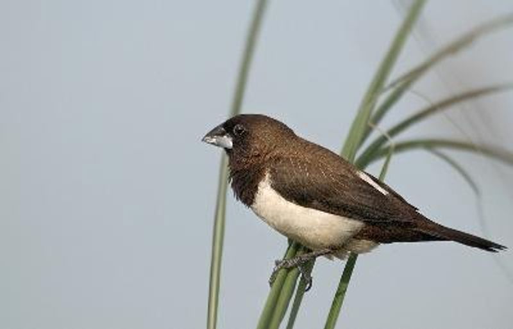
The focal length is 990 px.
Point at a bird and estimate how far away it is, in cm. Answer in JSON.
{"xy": [320, 196], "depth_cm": 34.0}
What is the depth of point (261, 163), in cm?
36.1
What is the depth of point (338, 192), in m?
0.337
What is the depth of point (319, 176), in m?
0.341
